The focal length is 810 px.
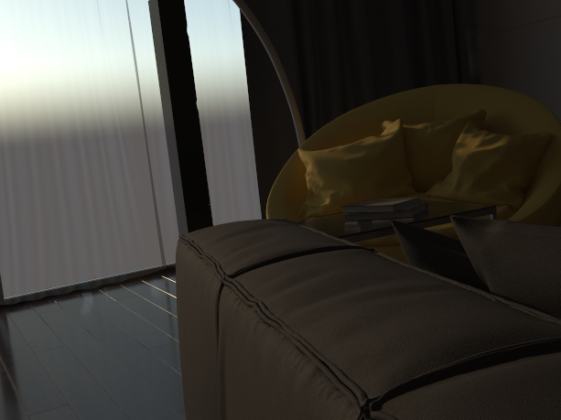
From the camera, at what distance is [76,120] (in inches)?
202

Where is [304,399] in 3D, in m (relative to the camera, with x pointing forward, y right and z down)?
(0.81, 0.02, 0.19)

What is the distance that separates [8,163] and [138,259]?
3.15ft

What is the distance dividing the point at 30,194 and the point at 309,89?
6.07 feet

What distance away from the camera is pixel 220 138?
18.3 feet

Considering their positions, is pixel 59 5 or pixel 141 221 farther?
pixel 141 221

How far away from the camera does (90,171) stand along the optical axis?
5231 millimetres

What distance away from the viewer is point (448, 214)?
7.83 feet

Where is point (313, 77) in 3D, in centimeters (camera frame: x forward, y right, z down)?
(548, 22, -90)

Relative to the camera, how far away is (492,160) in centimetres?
360

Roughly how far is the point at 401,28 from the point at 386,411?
5407 millimetres

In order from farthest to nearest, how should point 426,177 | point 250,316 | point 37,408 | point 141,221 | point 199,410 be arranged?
point 141,221
point 426,177
point 37,408
point 199,410
point 250,316

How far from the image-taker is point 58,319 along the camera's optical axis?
4.48m

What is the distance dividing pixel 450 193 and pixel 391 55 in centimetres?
242

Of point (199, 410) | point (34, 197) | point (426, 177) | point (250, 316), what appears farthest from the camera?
point (34, 197)

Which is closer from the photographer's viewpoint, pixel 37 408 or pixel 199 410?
pixel 199 410

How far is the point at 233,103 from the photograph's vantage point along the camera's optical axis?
5.61 m

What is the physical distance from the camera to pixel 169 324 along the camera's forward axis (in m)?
3.99

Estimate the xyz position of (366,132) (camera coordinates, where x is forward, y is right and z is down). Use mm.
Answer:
(4365, 466, -423)

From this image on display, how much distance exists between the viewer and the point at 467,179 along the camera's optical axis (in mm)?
3616

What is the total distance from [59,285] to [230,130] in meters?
1.48

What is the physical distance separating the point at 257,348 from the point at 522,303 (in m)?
0.33

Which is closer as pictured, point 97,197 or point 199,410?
point 199,410
